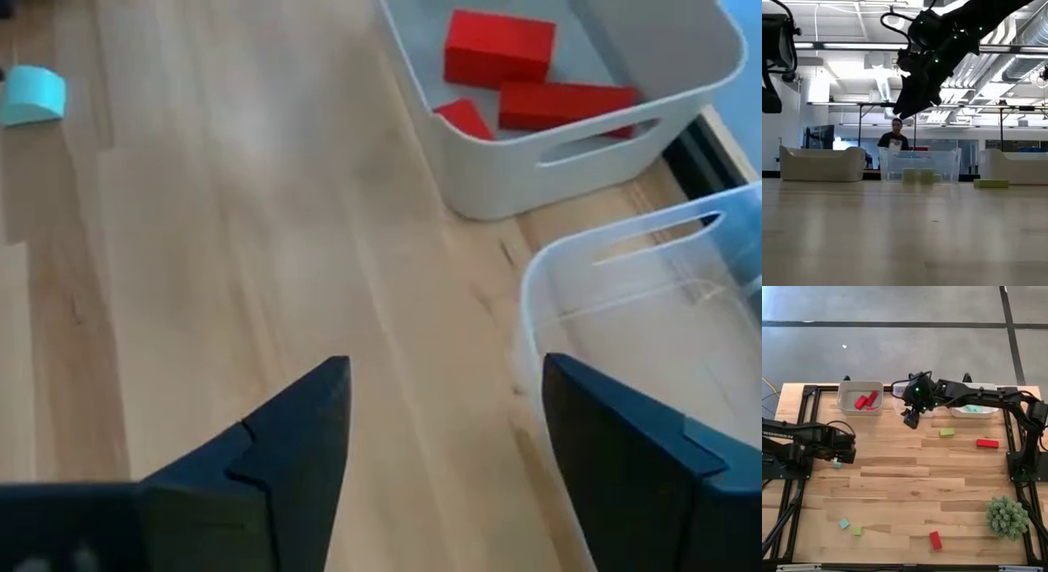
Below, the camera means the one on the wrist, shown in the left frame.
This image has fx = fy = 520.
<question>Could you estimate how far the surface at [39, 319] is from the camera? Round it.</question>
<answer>28 cm</answer>
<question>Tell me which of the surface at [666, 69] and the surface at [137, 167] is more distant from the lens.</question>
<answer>the surface at [137, 167]</answer>
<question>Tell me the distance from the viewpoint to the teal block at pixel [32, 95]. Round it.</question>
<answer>32 cm</answer>
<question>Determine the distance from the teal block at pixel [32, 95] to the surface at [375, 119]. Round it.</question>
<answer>21 cm</answer>
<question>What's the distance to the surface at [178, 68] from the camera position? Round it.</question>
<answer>34 cm</answer>
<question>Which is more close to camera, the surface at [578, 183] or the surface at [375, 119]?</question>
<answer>the surface at [578, 183]</answer>
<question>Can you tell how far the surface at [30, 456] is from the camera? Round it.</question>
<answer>26 cm</answer>
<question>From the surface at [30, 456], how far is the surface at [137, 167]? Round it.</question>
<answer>17 cm</answer>
